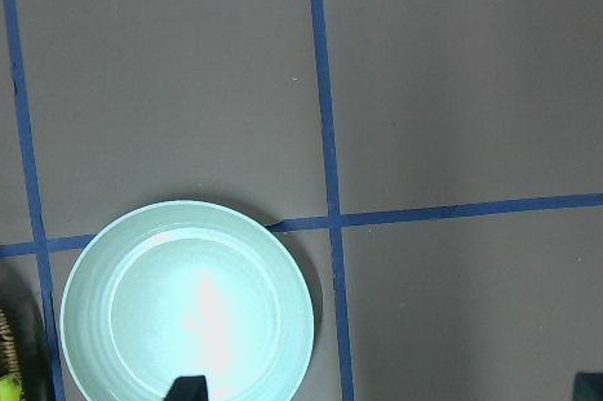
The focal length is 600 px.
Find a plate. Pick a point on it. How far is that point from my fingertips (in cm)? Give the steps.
Where the fingertips would meet: pixel (389, 388), depth ≈ 15.9 cm
Plate: pixel (185, 288), depth ≈ 48.7 cm
Ahead = object depth − fingertip depth = 48.7 − 15.9 = 32.8 cm
Right of the fingertips ≈ -14.1 cm
Down from the fingertips ≈ -0.1 cm
Straight-line distance = √(ahead² + right² + down²) = √(32.8² + (-14.1)² + (-0.1)²) = 35.7 cm
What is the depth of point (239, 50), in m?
0.473
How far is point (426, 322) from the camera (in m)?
0.498
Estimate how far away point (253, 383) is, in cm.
49.1
